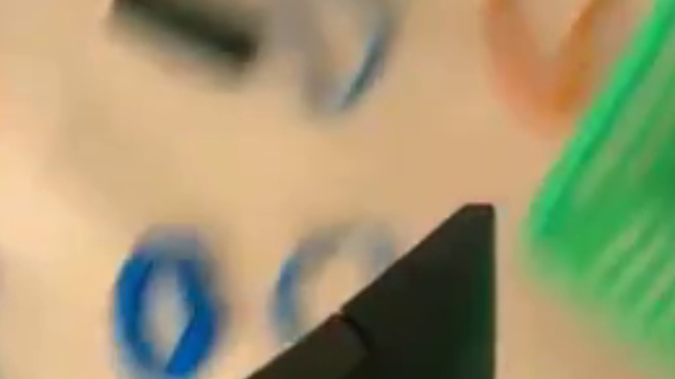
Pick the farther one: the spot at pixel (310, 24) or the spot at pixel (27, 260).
the spot at pixel (27, 260)
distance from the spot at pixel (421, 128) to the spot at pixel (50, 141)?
16.8 cm
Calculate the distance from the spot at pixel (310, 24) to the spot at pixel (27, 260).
17.0 cm
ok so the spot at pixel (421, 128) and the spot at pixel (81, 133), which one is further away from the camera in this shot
the spot at pixel (81, 133)
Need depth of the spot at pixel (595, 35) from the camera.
23.9 cm
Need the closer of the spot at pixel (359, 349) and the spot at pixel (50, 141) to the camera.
the spot at pixel (359, 349)
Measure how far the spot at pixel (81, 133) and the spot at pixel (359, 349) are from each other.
30.9 cm
